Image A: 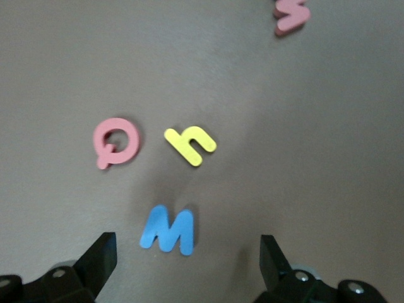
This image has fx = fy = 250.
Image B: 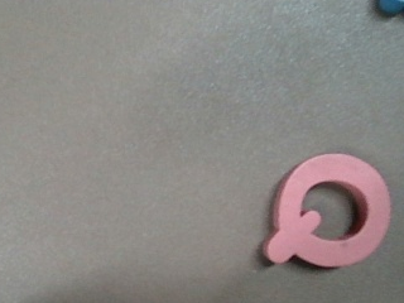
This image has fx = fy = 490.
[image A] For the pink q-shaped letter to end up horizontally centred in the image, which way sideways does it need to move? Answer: Right.
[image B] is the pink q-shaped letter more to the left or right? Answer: Right.
